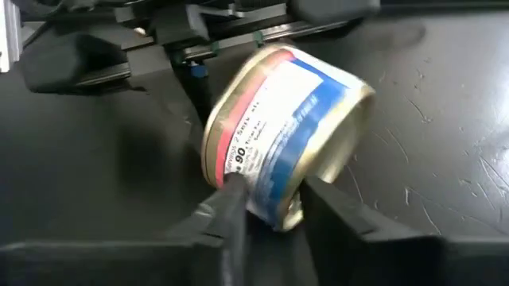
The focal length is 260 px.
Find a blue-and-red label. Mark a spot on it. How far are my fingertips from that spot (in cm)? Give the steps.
Where the fingertips would meet: at (278, 185), depth: about 10.9 cm
Blue-and-red label: at (277, 119), depth: about 10.4 cm
Forward = object depth - fingertip depth = 10.4 - 10.9 = -0.5 cm
Right of the fingertips: about -0.1 cm
Down from the fingertips: about -2.7 cm
Total distance = sqrt(forward^2 + right^2 + down^2) = sqrt((-0.5)^2 + (-0.1)^2 + (-2.7)^2) = 2.7 cm
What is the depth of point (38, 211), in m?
0.156
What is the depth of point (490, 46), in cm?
27.0
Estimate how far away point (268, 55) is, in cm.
11.6
